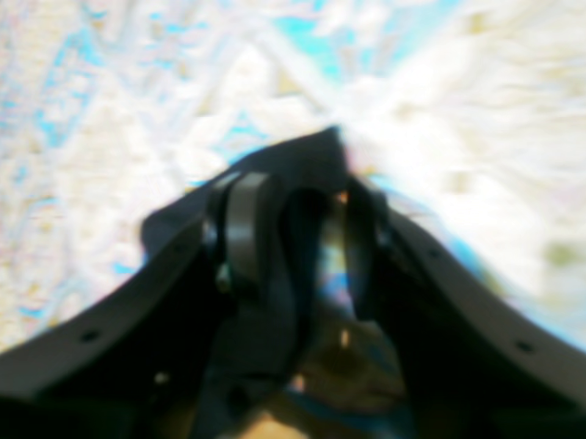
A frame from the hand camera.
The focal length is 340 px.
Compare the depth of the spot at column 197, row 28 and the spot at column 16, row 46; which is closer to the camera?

spot at column 197, row 28

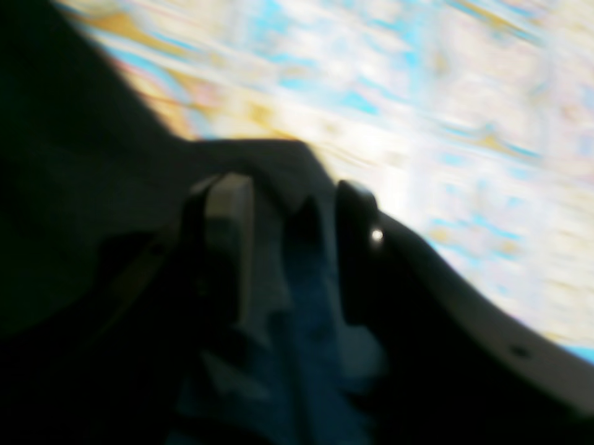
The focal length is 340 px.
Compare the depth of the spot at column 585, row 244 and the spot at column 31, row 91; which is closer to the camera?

spot at column 31, row 91

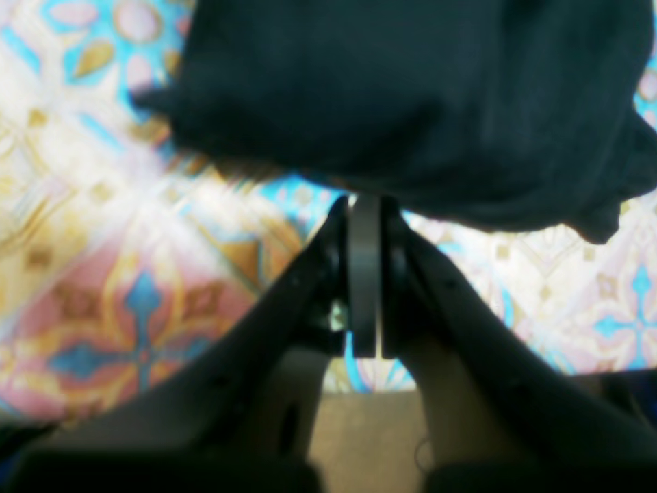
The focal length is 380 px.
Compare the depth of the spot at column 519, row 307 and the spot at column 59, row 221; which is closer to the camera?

spot at column 59, row 221

